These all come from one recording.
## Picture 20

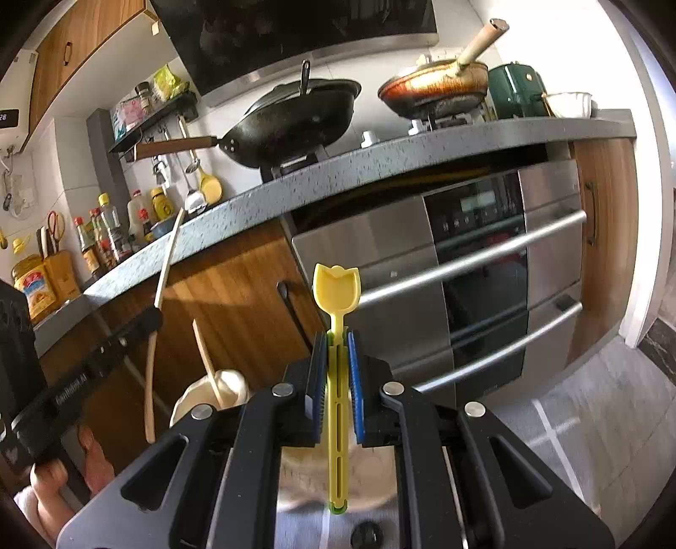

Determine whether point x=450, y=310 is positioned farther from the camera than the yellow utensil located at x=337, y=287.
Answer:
yep
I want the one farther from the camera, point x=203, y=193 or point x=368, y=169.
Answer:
Point x=203, y=193 lies farther out.
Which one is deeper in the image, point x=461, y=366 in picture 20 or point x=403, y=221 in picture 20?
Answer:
Point x=461, y=366 in picture 20 is further away.
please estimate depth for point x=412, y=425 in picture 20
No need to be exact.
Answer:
I'd say 6 cm.
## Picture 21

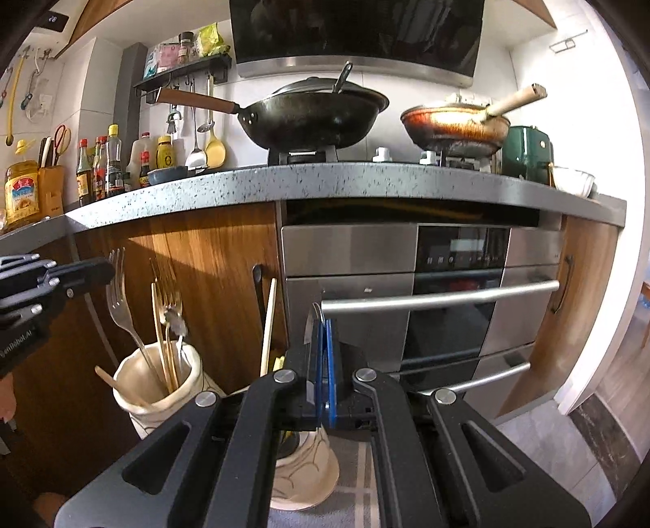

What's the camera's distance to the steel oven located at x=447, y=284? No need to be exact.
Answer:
It's 38 cm away.
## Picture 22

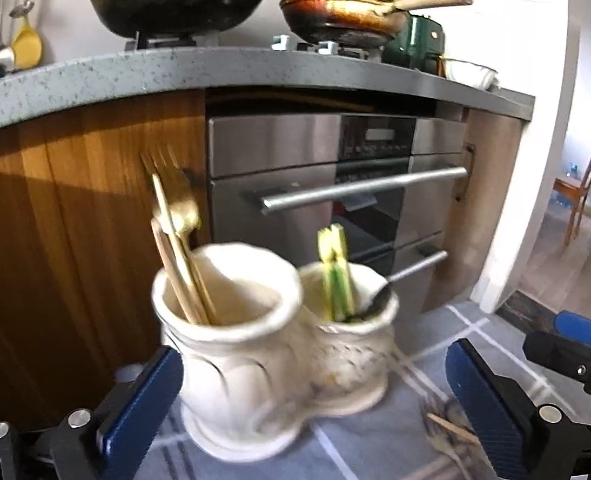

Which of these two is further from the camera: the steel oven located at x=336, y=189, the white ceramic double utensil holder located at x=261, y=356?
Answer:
The steel oven is deeper.
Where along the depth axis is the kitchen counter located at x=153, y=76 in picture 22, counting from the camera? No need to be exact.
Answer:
Approximately 28 cm.
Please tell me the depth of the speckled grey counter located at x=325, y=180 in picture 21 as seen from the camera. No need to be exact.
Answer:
Somewhere near 30 cm.
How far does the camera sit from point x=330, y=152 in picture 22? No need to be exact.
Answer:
Around 49 cm.
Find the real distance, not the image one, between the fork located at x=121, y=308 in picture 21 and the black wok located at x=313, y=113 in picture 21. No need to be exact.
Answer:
Roughly 47 cm in a straight line.
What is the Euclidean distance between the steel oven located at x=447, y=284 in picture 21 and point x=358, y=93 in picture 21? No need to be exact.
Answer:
Close to 41 cm.
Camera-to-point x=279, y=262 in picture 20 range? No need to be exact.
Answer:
Close to 38 cm.
